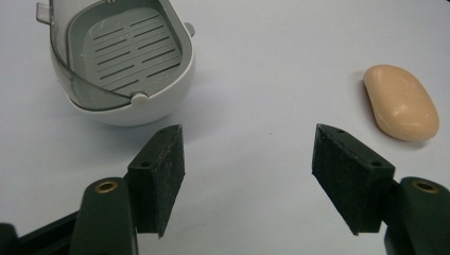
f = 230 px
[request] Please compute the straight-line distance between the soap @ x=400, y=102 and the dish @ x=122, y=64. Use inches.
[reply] 9.2 inches.
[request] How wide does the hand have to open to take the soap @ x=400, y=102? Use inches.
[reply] 2.2 inches.
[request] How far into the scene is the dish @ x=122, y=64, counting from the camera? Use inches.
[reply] 6.7 inches.
